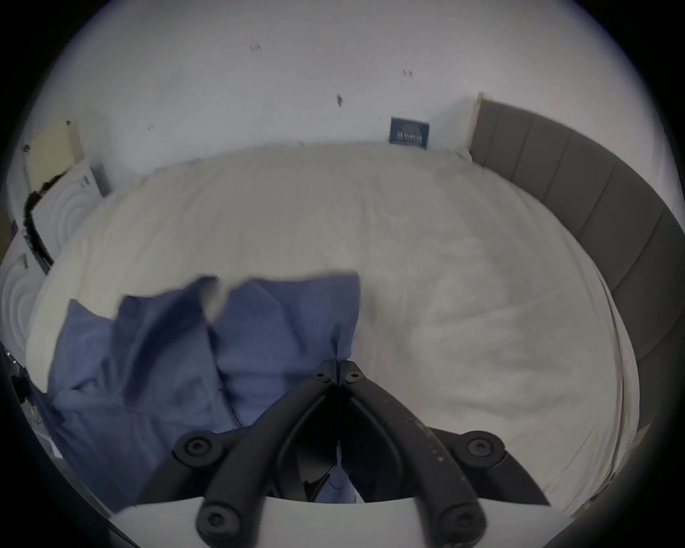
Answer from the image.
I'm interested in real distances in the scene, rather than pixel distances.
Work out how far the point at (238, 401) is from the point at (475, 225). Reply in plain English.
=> The estimated distance from the point at (475, 225) to the point at (238, 401) is 45.1 centimeters.
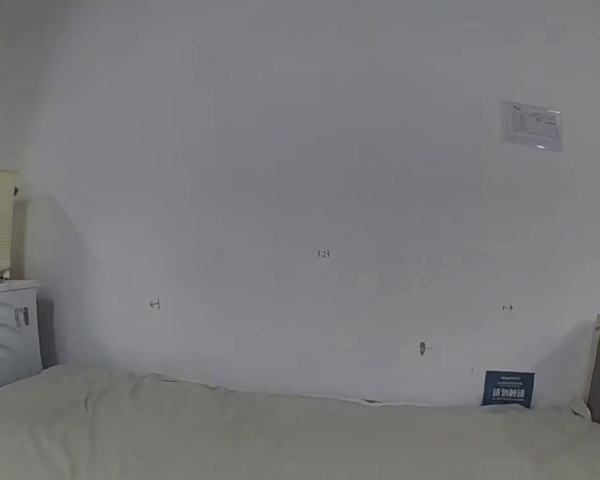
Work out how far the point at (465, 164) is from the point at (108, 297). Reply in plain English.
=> The estimated distance from the point at (108, 297) to the point at (465, 164) is 140.1 centimeters.
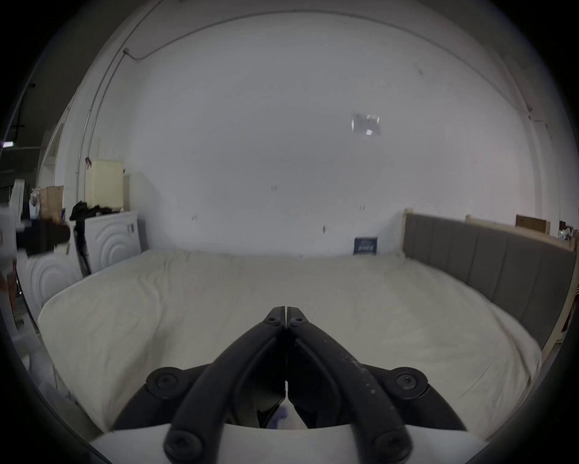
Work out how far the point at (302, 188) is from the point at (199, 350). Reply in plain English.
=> The estimated distance from the point at (199, 350) to the point at (302, 188) is 103.6 centimeters.
